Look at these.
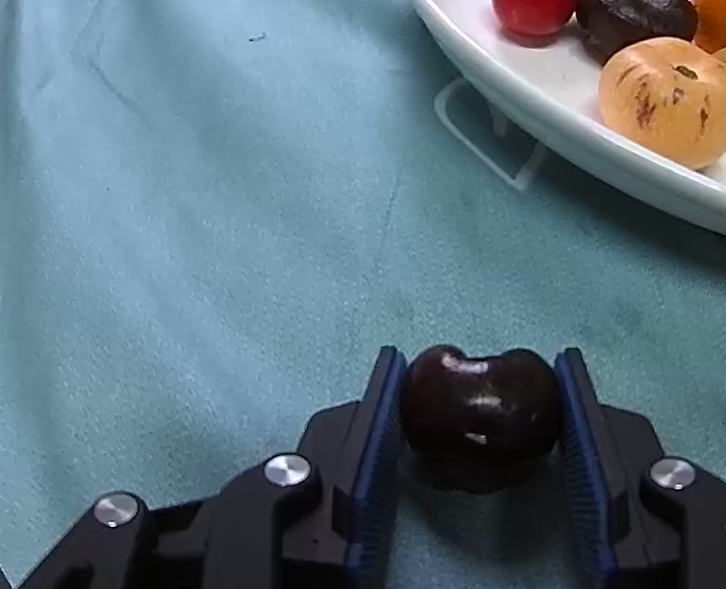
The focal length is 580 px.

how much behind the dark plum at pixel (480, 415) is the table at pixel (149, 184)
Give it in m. 0.06
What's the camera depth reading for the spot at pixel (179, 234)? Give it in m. 0.15
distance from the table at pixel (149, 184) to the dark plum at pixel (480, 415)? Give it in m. 0.11
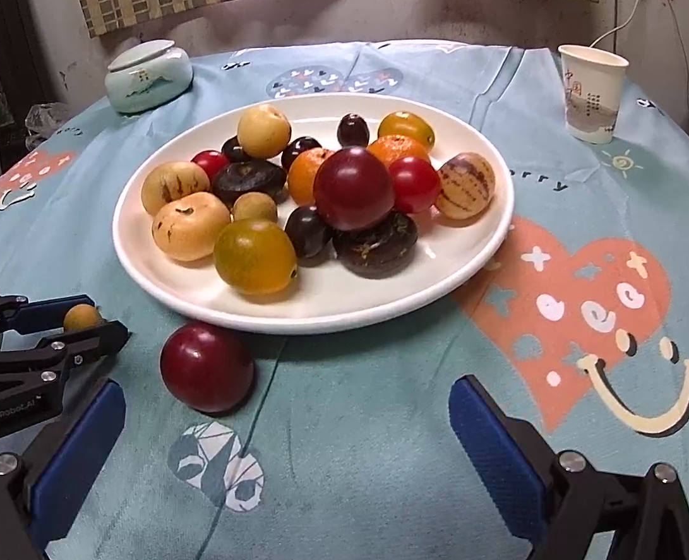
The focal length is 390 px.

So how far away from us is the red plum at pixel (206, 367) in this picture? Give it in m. 0.14
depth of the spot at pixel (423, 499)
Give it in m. 0.13
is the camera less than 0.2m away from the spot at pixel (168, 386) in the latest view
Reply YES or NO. YES
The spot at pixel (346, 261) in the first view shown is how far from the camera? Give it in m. 0.15
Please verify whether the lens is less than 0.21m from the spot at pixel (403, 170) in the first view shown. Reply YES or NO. YES
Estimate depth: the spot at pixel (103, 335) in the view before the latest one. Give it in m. 0.13
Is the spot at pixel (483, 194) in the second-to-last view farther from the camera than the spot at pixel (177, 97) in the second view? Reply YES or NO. NO
